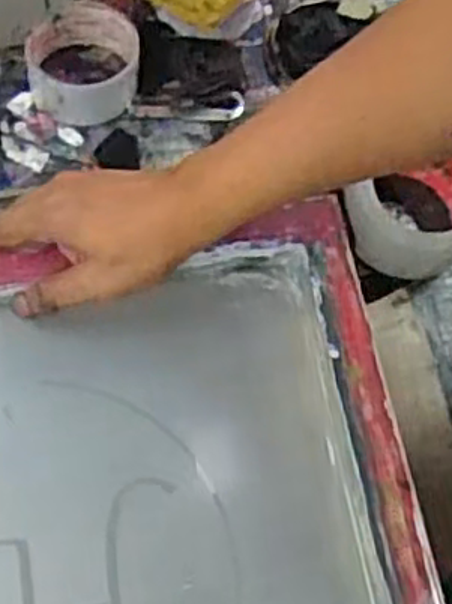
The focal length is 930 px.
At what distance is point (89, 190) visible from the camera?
21.31 inches

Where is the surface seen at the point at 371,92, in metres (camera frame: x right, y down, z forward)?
(0.077, -0.111, 0.492)

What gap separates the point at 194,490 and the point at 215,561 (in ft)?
0.135

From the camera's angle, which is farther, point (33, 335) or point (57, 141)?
point (57, 141)

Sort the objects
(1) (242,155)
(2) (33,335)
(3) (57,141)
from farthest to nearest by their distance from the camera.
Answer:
(3) (57,141), (2) (33,335), (1) (242,155)

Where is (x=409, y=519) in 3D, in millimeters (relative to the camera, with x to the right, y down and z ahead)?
(101, 119, 537)

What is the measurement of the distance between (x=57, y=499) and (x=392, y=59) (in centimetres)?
31.5

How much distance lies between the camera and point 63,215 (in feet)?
1.767

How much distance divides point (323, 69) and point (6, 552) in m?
0.330

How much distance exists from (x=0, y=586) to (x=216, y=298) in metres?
0.218

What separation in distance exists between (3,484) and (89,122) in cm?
27.3

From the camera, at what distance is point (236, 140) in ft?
1.714

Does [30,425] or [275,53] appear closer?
[30,425]

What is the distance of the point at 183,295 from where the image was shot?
609 millimetres

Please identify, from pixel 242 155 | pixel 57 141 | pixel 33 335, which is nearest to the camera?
pixel 242 155

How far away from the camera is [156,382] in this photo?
589mm

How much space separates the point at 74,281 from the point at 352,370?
172 millimetres

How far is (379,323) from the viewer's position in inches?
26.91

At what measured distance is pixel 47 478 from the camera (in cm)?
56.1

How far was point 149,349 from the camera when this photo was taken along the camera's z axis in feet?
1.956

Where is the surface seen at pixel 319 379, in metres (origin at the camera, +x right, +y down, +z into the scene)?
(0.058, 0.048, 0.600)

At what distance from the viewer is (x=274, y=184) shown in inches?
20.48
